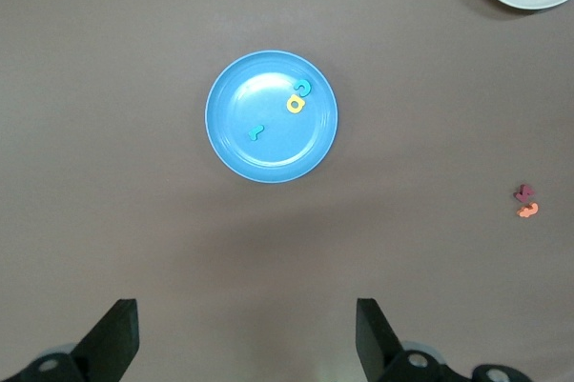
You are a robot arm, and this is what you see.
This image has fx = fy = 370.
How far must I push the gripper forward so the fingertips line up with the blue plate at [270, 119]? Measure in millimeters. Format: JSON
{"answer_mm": 413}
